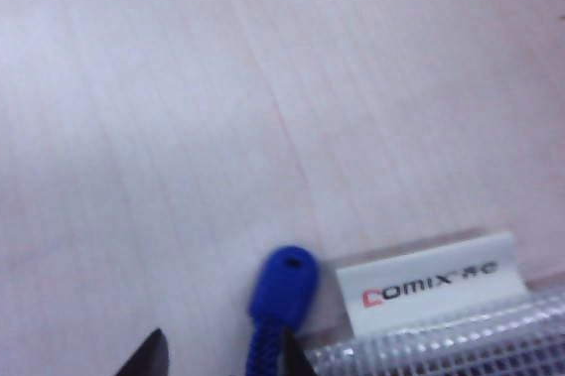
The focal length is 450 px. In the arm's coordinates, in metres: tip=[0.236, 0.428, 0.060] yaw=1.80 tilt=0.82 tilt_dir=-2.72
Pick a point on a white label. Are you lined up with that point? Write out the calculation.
White label: pixel (432, 284)
Going straight down, the gripper lands at: (254, 322)
Offset right in the image ~ 0.045 m
Offset up in the image ~ 0.011 m
Image right, in the arm's axes = (cos(yaw), sin(yaw)) = (cos(1.80), sin(1.80)) = (-0.227, 0.974)
Image up, in the arm's axes = (-sin(yaw), cos(yaw)) = (-0.974, -0.227)
Move = offset right * image right + offset up * image up = 0.045 * (-0.227, 0.974) + 0.011 * (-0.974, -0.227) = (-0.021, 0.041) m
New position = tip + move = (0.236, 0.428) + (-0.021, 0.041) = (0.215, 0.469) m
Length of the move = sqrt((-0.021)**2 + 0.041**2) = 0.046 m
Lined up (within 0.02 m)? 0.046 >= 0.02, so no
